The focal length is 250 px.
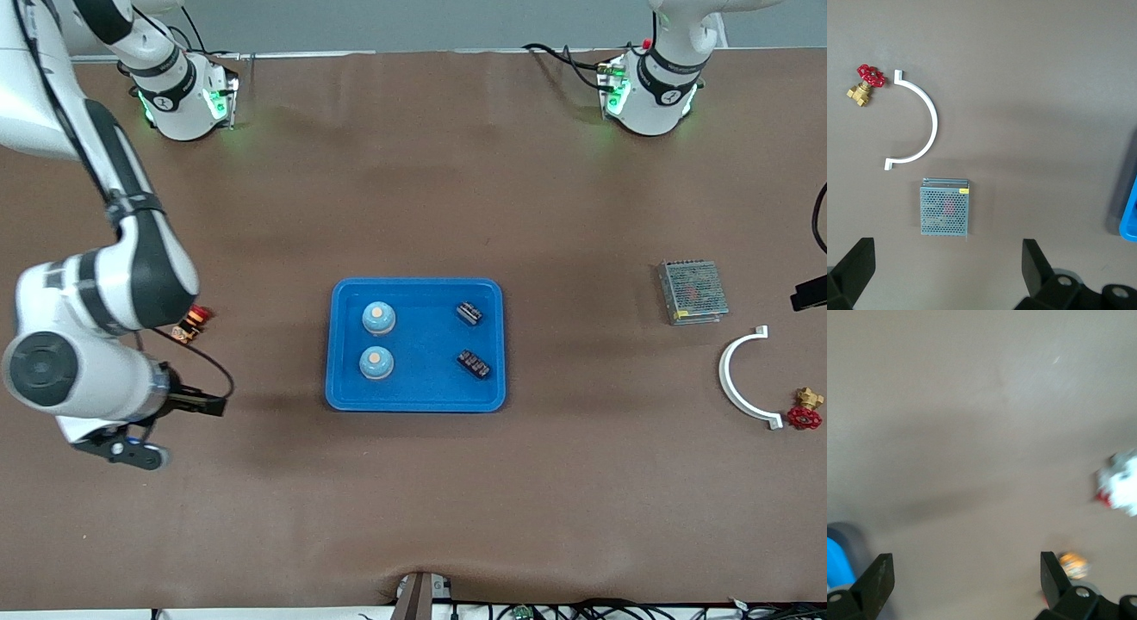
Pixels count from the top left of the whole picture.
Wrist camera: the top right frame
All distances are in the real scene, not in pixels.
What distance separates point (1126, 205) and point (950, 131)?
402 millimetres

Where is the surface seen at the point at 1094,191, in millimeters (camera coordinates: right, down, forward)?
(247, 79, 565)

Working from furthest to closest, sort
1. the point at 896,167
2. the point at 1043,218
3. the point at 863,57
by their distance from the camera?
the point at 1043,218 → the point at 896,167 → the point at 863,57

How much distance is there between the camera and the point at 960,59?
47.5 cm

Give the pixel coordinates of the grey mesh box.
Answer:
[944,208]

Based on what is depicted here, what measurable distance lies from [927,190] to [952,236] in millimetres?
145

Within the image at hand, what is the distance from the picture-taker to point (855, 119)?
49.0 centimetres

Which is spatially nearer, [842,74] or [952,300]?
[842,74]

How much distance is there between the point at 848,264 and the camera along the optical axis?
0.11 m

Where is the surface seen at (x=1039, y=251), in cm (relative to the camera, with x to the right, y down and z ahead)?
(3.1, 5.2, 13.6)

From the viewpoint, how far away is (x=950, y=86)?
0.49 meters

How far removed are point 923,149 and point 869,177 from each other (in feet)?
0.47

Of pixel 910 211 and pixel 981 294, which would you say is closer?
pixel 910 211

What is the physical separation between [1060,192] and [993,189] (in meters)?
0.15

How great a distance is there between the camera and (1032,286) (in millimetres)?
129

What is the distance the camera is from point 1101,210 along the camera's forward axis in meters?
0.58

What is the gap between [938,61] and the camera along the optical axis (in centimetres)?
47.3

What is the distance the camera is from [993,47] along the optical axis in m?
0.47
